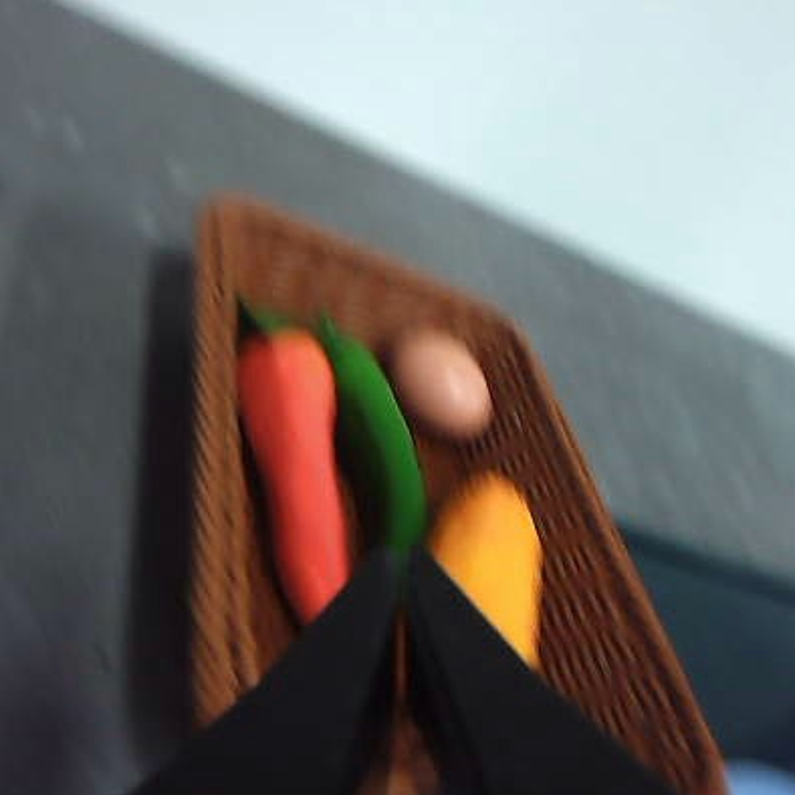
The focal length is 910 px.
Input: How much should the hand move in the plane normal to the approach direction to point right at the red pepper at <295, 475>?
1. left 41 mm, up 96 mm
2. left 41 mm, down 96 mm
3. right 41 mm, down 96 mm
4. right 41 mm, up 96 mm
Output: 2.
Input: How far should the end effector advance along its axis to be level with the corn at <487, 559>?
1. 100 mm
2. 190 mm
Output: 2.
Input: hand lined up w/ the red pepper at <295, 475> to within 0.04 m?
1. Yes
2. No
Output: 2.
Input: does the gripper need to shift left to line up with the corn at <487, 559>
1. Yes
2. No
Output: 2.
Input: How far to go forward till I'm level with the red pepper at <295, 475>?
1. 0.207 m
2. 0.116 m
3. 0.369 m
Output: 1.
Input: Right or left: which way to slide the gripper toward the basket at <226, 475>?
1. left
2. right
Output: 1.
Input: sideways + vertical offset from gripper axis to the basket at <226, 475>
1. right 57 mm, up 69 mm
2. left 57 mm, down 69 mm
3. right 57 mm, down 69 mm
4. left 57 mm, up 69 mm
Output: 2.
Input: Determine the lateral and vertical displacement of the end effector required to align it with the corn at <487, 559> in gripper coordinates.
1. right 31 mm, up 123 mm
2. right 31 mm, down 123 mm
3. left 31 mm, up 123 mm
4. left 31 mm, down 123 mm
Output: 2.
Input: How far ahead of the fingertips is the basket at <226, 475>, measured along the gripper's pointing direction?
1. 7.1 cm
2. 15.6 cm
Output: 2.
